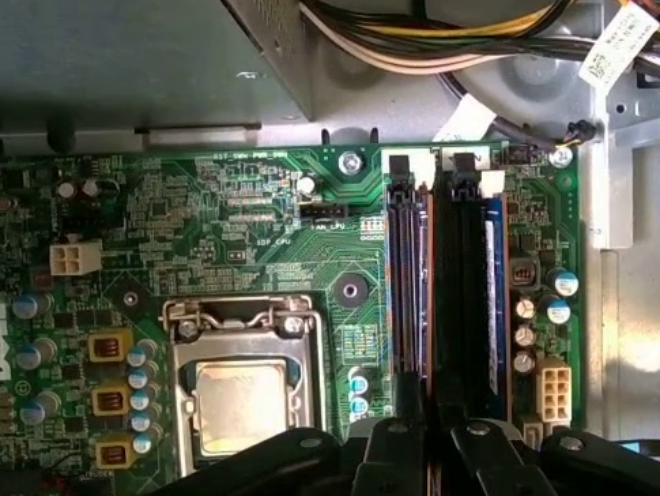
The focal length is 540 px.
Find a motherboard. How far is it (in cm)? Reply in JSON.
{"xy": [158, 312], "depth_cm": 18.3}
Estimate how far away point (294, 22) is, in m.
0.152
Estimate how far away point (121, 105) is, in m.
0.146
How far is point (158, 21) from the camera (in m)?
0.079
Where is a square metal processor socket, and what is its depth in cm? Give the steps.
Pixel: (242, 397)
Edges: (197, 410), (289, 406)
Span in the image = √((289 - 197)² + (410 - 406)²) = 92 px
Physical span ≈ 3.1 cm
Depth = focal length · physical span / span in the image = 540 · 3.1 / 92 = 18.2 cm
